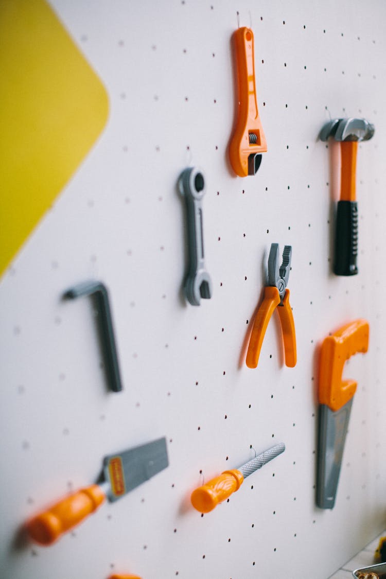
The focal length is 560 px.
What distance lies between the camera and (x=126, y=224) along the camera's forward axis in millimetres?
615

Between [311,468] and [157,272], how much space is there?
0.54 metres

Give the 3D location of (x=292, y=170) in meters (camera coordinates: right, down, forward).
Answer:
(0.15, -0.18, 0.85)

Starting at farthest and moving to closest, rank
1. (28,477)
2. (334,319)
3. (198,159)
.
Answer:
(334,319), (198,159), (28,477)

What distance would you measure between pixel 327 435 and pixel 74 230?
2.08 feet

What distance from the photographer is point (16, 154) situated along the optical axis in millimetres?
510

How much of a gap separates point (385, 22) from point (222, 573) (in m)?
1.00

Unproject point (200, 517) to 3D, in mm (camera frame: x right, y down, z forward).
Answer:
(10, 309, 755)

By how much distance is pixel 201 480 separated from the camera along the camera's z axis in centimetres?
75

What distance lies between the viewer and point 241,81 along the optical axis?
0.73 meters

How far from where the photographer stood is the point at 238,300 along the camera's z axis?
0.78 metres

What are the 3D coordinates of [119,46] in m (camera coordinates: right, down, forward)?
(-0.08, -0.26, 0.59)

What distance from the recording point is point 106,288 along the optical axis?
0.59 m

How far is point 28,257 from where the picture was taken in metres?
0.53

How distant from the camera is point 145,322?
2.14 ft

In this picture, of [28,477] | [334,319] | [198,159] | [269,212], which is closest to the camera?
[28,477]

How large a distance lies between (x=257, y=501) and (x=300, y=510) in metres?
0.16

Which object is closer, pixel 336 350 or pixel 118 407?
pixel 118 407

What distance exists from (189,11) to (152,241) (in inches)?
11.0

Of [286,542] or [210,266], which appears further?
[286,542]

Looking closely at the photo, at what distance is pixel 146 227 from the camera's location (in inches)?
25.1

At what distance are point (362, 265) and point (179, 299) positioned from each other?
0.52 meters

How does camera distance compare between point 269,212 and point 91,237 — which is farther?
point 269,212
